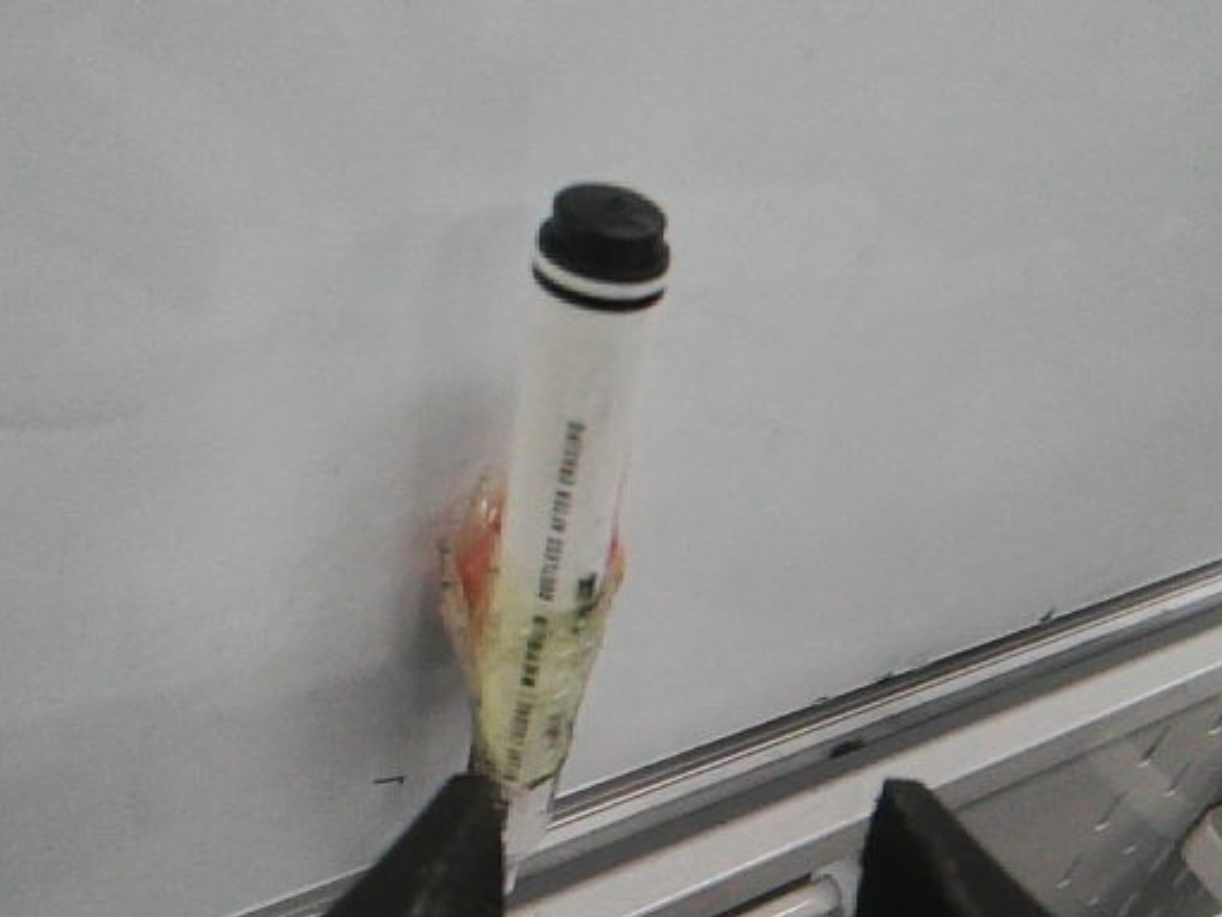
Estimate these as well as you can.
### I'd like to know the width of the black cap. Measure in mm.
about 13 mm

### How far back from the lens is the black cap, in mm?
about 127 mm

